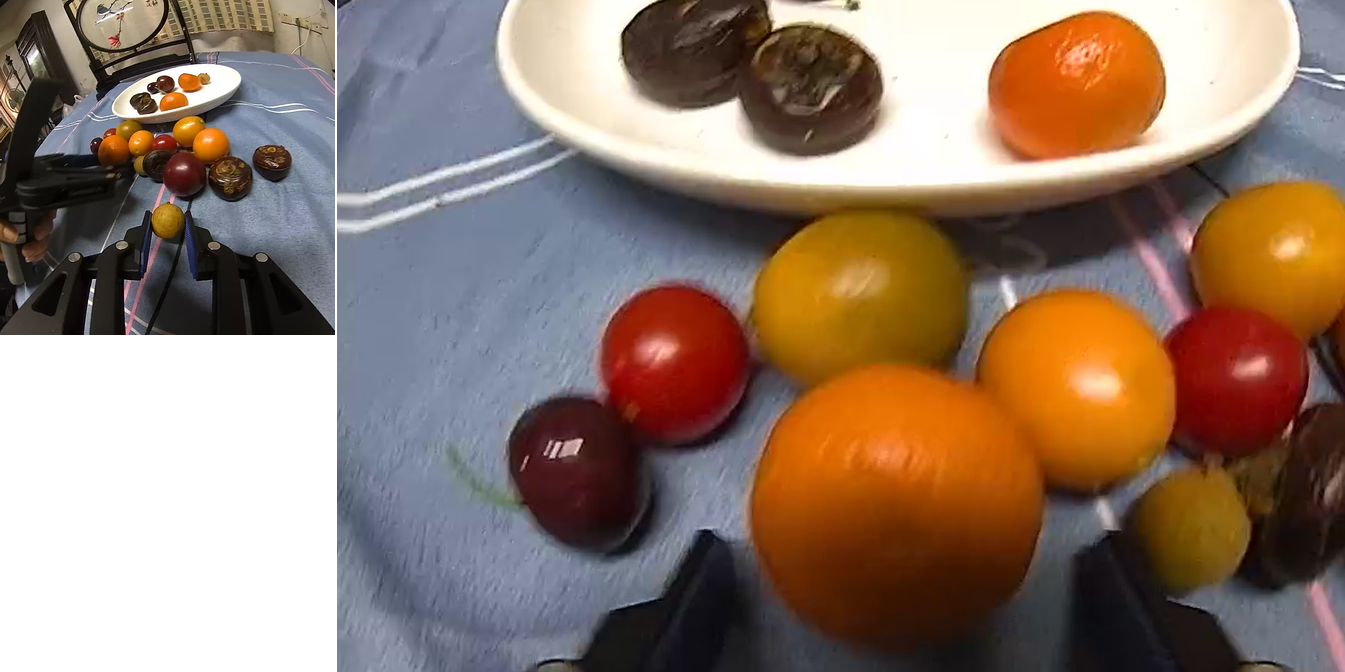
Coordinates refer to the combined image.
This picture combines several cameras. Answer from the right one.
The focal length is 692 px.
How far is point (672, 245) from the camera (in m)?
0.157
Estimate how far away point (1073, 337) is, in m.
0.113
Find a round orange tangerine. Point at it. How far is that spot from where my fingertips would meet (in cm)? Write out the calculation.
Where the fingertips would meet: pixel (905, 553), depth ≈ 13.1 cm
Round orange tangerine: pixel (894, 502), depth ≈ 9.2 cm
Forward = object depth - fingertip depth = 9.2 - 13.1 = -3.9 cm
Right of the fingertips ≈ -0.1 cm
Down from the fingertips ≈ -1.7 cm
Straight-line distance = √(forward² + right² + down²) = √((-3.9)² + (-0.1)² + (-1.7)²) = 4.3 cm
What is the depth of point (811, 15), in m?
0.205
